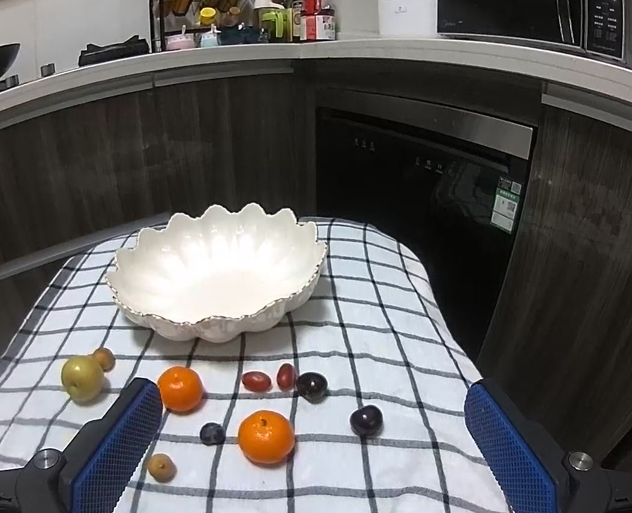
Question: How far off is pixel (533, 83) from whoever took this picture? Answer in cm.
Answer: 41.8 cm

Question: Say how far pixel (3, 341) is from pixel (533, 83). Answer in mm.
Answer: 1263 mm

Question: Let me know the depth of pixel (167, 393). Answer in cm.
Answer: 30.5 cm

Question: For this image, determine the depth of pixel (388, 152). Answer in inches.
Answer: 28.9 in

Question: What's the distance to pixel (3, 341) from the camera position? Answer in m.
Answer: 0.703 m

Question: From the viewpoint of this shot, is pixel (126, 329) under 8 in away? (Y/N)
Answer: N

